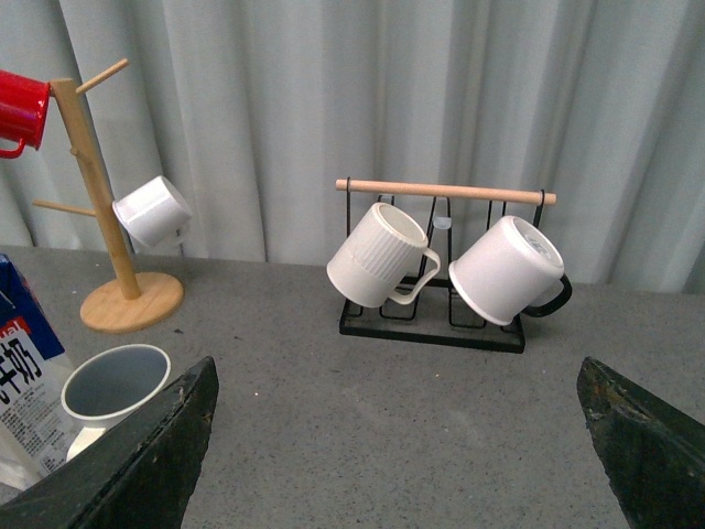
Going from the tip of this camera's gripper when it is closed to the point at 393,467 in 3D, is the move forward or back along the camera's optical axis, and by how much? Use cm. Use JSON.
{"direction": "forward", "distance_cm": 29.0}

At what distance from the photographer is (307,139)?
592 mm

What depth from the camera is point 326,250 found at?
0.680 meters

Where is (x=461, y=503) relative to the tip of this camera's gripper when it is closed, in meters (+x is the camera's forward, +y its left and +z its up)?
(0.262, -0.082, -0.172)

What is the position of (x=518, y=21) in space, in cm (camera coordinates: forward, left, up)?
(51.9, -19.7, 29.6)

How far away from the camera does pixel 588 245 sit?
2.106ft

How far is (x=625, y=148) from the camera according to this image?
55.9 centimetres

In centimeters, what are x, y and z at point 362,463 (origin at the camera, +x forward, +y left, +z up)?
(39.5, -0.9, -17.5)

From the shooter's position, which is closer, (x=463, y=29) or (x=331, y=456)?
(x=331, y=456)

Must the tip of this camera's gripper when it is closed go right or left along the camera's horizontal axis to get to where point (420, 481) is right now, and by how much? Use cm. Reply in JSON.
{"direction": "right", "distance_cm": 5.0}

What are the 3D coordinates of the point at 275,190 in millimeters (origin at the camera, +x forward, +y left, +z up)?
(650, 115, 118)

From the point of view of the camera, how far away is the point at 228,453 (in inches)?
15.86

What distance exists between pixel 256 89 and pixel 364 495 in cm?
49.8

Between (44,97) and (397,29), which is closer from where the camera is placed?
(44,97)

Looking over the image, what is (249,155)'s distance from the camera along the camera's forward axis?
0.617 meters

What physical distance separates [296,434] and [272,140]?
394 mm

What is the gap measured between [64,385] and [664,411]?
40.9 centimetres

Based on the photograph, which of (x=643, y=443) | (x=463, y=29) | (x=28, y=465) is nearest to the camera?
(x=643, y=443)

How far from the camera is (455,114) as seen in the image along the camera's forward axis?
0.567 meters

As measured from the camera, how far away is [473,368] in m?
0.498

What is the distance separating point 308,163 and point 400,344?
277 mm

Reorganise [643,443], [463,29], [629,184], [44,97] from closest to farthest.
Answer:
[643,443]
[44,97]
[463,29]
[629,184]

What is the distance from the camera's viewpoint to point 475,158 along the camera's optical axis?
0.627 metres

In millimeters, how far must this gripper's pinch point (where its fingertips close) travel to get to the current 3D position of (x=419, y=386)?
394

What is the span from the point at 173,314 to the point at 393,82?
0.423 meters

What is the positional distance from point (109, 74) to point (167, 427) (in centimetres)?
49.9

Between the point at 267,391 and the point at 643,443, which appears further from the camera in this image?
the point at 267,391
